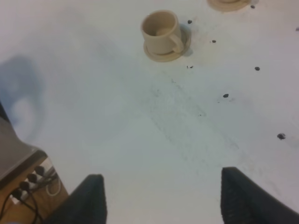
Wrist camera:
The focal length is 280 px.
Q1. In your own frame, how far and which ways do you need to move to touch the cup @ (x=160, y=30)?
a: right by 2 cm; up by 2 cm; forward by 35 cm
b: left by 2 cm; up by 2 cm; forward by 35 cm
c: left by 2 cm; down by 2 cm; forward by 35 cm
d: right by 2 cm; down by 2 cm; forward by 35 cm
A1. a

